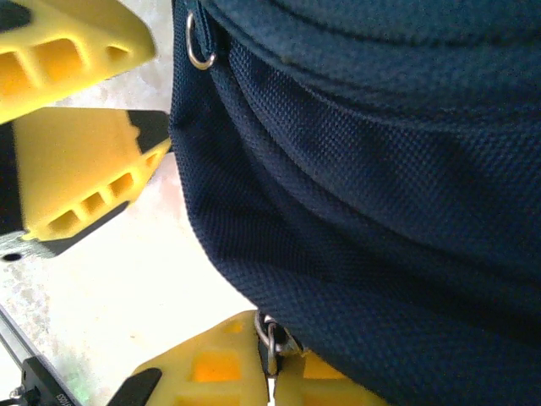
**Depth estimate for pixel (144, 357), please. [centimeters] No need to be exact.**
From the lens, pixel (144, 357) is about 24 centimeters away.

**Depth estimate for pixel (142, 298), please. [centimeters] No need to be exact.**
From the lens, pixel (142, 298) is about 24 centimeters away.

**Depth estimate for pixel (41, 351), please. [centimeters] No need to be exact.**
From the lens, pixel (41, 351) is about 35 centimeters away.

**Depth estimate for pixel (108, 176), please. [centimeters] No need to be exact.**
From the lens, pixel (108, 176) is about 12 centimeters away.

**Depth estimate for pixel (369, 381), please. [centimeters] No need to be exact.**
From the lens, pixel (369, 381) is about 6 centimeters away.

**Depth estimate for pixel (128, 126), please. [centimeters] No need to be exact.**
From the lens, pixel (128, 126) is about 13 centimeters away.

